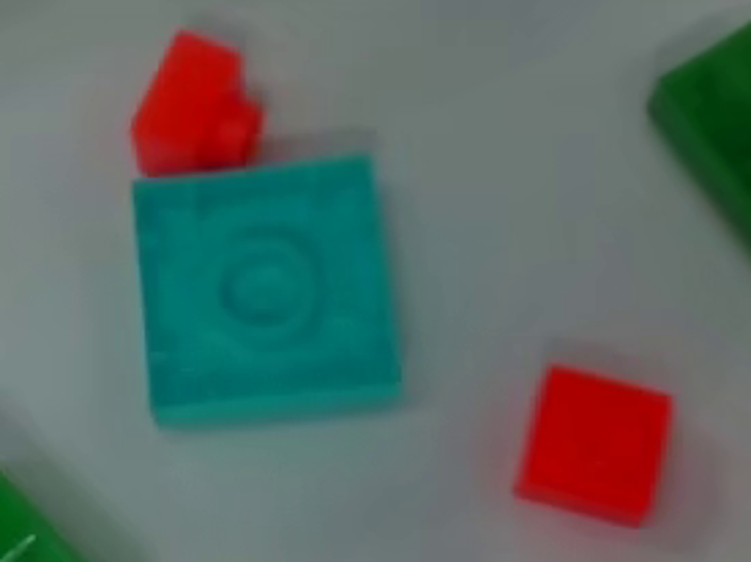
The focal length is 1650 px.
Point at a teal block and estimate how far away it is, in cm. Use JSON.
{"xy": [268, 290], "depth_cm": 21.2}
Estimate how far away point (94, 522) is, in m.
0.213
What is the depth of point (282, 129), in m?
0.226
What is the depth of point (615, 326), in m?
0.214
